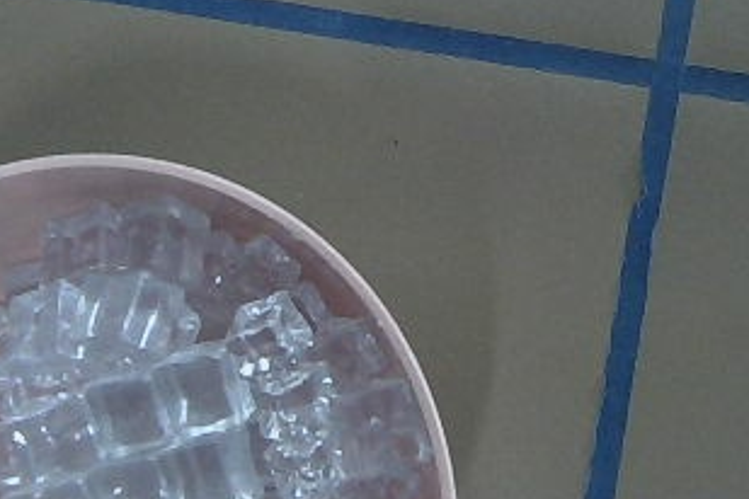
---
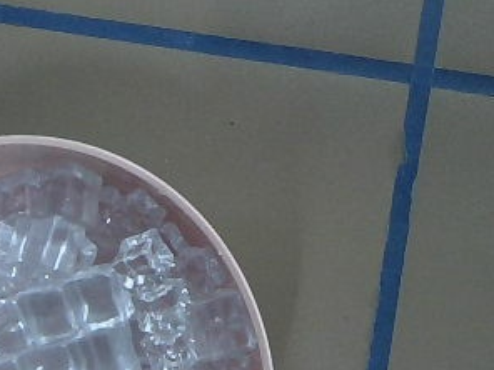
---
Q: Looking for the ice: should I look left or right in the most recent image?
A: left
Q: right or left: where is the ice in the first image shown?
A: left
